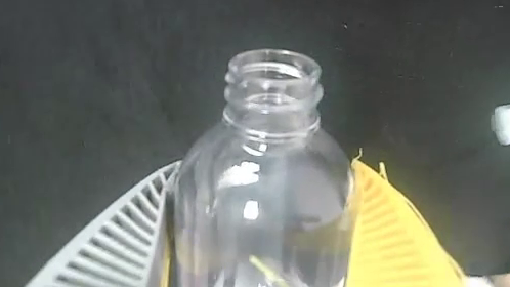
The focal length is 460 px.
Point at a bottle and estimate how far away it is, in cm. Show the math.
Position in the image: (263, 224)
Opposite edges: (175, 204), (348, 204)
Size in the image = 348 - 175 = 173 px
True size ≈ 4.0 cm
Depth = focal length · true size / size in the image = 460 · 4.0 / 173 = 10.6 cm
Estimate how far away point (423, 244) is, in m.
0.097
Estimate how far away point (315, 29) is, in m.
0.184
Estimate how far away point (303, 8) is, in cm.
18.0
